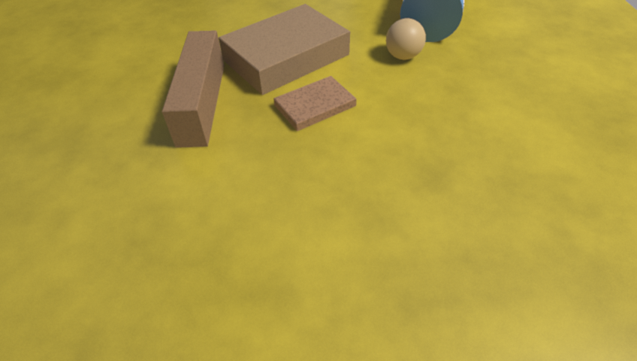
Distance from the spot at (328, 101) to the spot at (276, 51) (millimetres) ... 75
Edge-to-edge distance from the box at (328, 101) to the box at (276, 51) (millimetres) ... 20
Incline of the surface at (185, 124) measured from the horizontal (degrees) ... 90
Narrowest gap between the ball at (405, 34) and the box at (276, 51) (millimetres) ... 36
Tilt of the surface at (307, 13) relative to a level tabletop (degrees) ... 0
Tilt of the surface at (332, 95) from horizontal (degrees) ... 0
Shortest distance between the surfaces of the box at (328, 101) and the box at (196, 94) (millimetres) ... 54
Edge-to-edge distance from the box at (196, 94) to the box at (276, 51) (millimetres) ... 4
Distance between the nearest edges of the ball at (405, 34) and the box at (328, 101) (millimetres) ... 69
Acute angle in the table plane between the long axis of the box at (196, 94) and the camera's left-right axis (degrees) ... 88
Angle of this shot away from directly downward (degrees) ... 41
